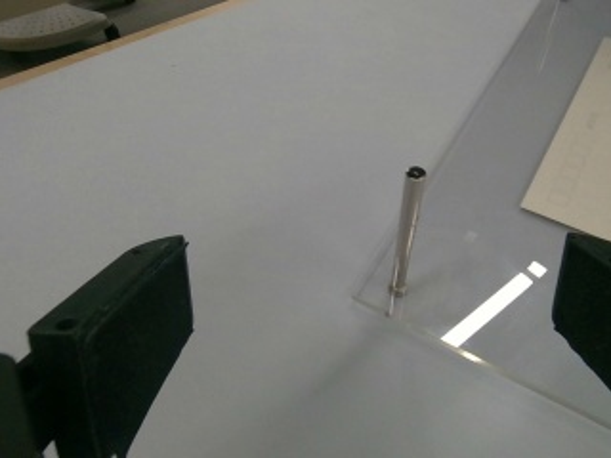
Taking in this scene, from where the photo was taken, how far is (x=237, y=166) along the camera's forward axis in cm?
23.2

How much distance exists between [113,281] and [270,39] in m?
0.291

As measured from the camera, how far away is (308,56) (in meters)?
0.300

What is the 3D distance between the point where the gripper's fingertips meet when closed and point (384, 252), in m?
0.078

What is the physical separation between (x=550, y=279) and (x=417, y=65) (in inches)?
6.92

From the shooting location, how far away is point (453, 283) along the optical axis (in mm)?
175

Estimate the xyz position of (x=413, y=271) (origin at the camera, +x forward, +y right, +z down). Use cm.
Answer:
(18.0, 4.8, 1.9)

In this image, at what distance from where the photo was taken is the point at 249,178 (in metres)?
0.226

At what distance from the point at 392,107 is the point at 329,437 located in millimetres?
190

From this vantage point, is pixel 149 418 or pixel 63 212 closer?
pixel 149 418

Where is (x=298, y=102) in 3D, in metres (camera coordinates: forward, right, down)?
(0.265, -0.004, -0.081)

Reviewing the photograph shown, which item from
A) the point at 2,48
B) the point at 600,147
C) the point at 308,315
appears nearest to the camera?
the point at 308,315

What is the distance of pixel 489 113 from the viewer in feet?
0.796

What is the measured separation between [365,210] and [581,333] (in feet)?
0.420

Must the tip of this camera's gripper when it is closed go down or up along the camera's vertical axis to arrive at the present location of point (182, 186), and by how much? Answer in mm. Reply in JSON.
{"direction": "up", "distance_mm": 31}

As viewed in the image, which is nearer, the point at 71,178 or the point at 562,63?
the point at 71,178

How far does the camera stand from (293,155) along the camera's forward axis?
0.234 metres

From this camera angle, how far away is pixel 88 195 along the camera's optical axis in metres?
0.229

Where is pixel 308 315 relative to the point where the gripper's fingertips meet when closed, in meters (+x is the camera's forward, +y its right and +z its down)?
(0.060, -0.015, 0.028)

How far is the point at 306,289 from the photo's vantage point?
0.180 metres

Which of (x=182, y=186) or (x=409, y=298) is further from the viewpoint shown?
(x=182, y=186)

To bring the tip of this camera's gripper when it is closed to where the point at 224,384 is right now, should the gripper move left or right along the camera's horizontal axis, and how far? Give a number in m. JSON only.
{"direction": "left", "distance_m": 0.047}

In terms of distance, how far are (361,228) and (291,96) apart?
0.386 feet

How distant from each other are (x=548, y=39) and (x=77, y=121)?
0.331m

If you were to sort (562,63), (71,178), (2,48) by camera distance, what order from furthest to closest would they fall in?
(2,48), (562,63), (71,178)

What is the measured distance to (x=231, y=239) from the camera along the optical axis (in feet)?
0.661

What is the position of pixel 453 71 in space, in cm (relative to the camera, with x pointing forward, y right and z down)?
(27.3, 10.0, -10.6)
